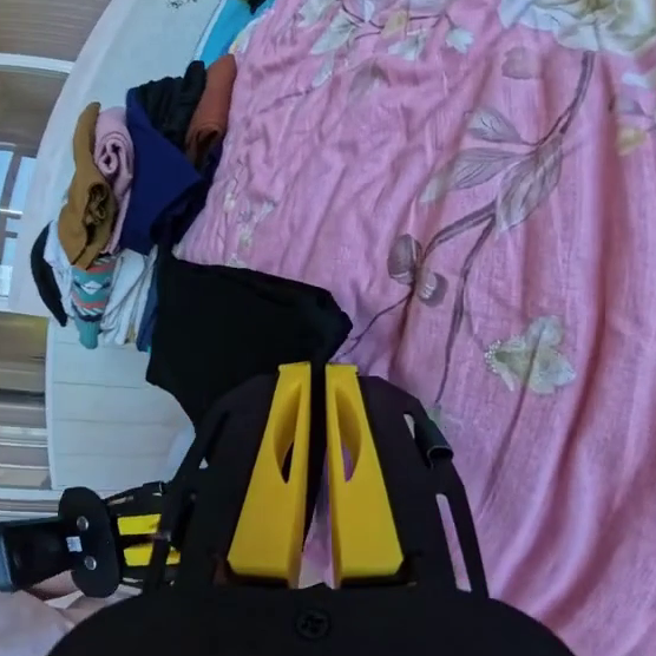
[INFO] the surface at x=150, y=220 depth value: 59.5 cm
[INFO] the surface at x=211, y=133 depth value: 57.5 cm
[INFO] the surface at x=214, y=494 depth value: 6.6 cm
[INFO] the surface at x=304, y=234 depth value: 31.1 cm
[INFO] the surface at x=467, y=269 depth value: 17.9 cm
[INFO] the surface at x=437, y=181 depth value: 20.6 cm
